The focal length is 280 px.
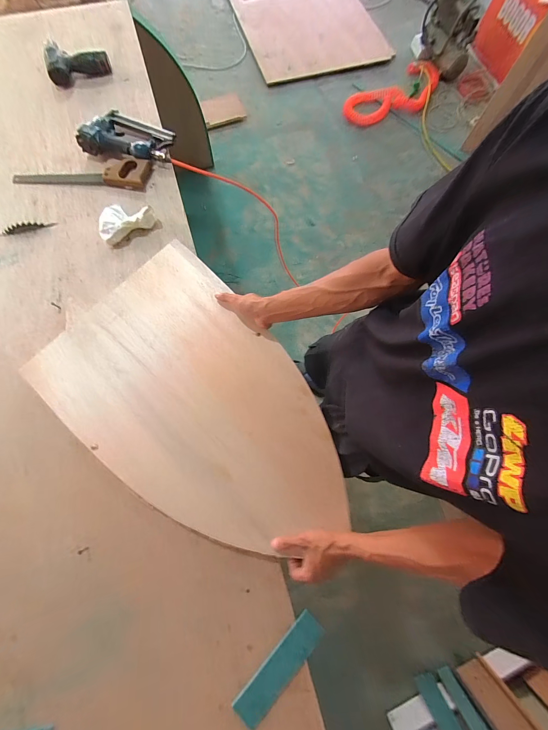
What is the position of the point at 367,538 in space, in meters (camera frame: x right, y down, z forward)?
(0.160, 0.297, 0.487)

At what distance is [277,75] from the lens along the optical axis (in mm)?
1985

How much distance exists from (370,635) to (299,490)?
127.5cm

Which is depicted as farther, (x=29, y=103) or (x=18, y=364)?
(x=29, y=103)

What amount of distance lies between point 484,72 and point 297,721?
10.206ft

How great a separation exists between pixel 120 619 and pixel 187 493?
0.818ft

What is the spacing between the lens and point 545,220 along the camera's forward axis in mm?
201

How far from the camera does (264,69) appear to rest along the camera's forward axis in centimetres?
201.4

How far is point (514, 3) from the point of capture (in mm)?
1632

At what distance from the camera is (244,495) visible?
1.857 ft

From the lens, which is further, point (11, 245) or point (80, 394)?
point (11, 245)

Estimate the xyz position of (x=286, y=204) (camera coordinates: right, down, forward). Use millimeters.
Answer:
(77, -1000, 1771)

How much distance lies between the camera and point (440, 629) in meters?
1.225

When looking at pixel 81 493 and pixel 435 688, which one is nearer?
pixel 81 493

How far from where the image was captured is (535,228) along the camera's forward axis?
0.678 ft

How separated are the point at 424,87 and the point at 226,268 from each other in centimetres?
178.3

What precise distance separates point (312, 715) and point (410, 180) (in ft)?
7.427

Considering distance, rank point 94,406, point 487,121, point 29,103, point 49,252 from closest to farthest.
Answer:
point 94,406
point 49,252
point 29,103
point 487,121

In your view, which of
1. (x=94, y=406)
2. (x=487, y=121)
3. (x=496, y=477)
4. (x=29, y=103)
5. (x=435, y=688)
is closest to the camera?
(x=496, y=477)

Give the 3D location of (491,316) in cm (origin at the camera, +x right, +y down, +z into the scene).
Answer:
(17.5, -3.9, 22.9)

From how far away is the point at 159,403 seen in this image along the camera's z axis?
0.611 metres

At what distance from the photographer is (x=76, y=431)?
0.609m

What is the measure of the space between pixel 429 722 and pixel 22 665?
1.458 meters
